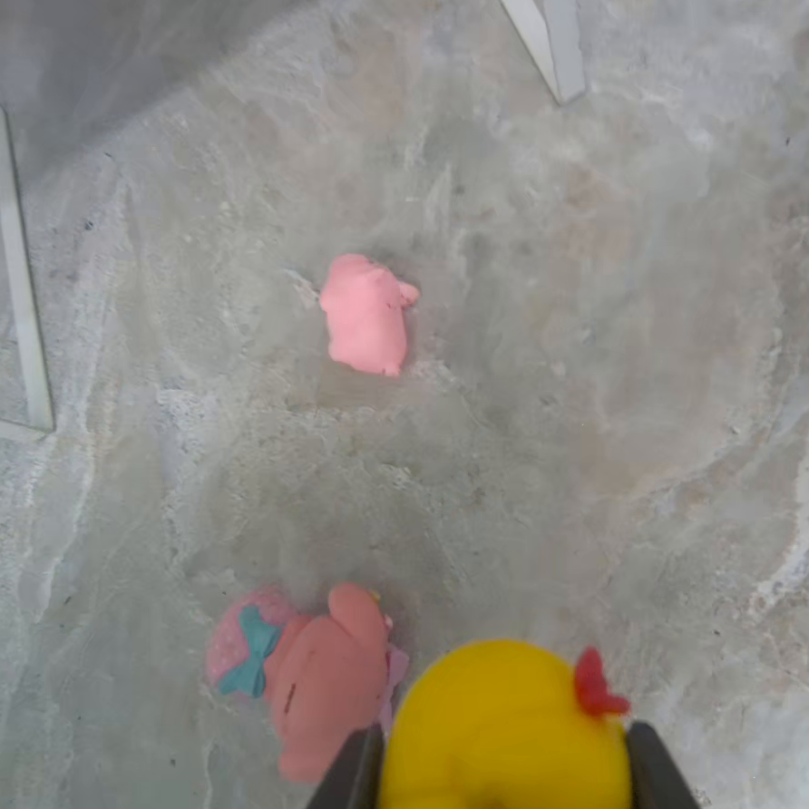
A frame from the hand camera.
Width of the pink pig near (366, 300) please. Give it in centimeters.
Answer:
It's about 3.2 cm across.
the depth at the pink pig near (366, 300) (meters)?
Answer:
That's 0.230 m.
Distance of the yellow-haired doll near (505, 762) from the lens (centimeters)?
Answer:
Looks like 7.4 cm.
